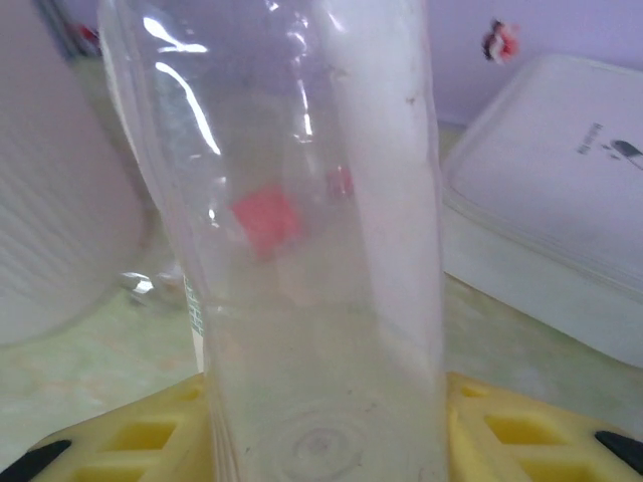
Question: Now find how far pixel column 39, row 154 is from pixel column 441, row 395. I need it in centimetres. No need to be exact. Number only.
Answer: 32

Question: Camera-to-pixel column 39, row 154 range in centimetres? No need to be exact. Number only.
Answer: 28

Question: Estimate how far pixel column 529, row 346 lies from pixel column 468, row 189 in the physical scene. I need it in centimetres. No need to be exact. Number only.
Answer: 14

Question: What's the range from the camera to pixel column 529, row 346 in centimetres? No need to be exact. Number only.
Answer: 32

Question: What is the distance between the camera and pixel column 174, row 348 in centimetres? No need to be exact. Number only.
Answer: 34

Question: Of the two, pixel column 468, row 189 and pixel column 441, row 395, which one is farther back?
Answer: pixel column 468, row 189

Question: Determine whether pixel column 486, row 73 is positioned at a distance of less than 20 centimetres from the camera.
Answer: Nope

